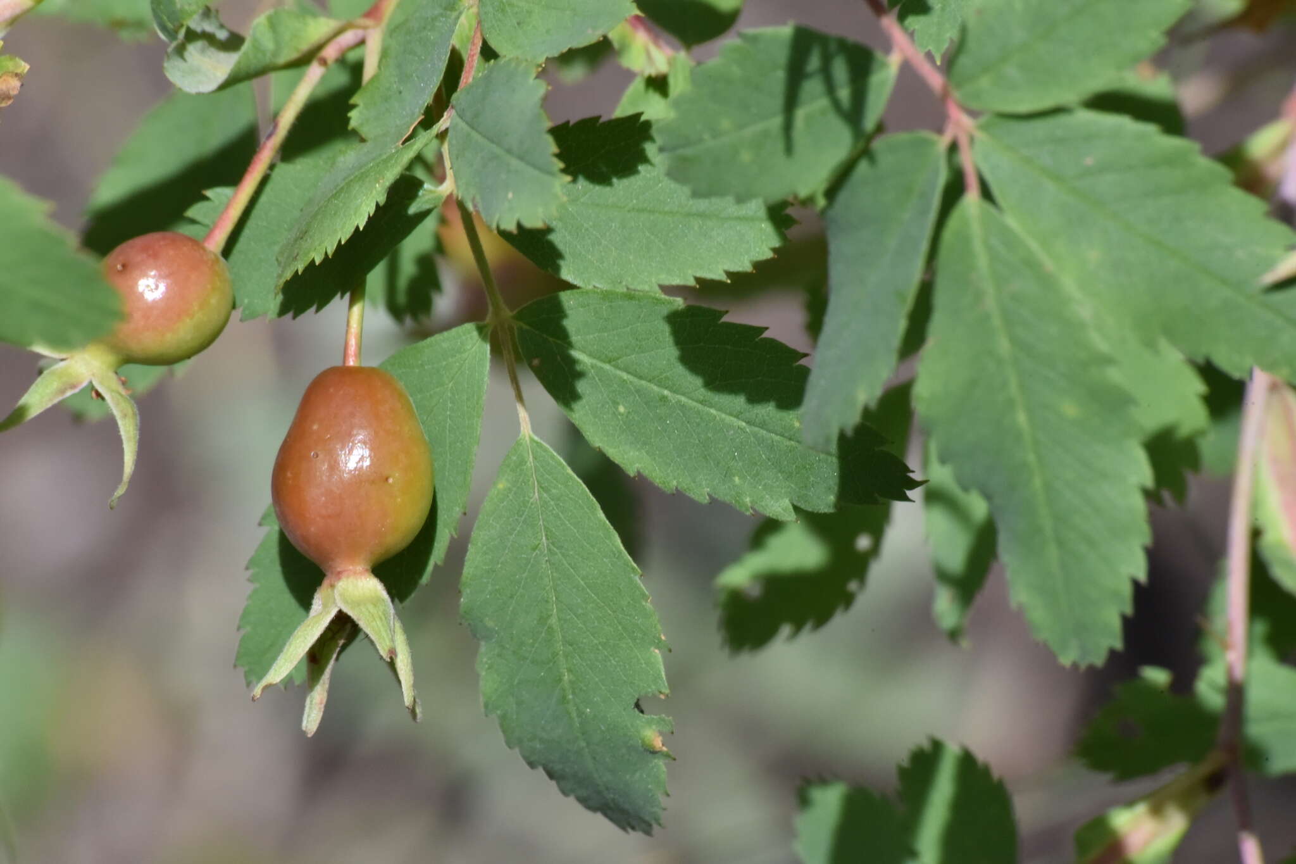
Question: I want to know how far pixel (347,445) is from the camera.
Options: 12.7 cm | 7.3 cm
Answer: 12.7 cm

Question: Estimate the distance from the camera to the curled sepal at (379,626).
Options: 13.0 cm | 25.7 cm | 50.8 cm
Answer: 13.0 cm

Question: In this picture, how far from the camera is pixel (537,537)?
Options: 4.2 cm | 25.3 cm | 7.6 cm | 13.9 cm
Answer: 13.9 cm

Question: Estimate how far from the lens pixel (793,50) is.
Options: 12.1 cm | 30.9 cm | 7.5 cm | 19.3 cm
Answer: 12.1 cm

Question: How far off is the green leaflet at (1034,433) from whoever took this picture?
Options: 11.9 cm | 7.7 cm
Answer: 11.9 cm

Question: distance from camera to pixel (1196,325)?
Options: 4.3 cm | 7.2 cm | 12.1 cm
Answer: 12.1 cm

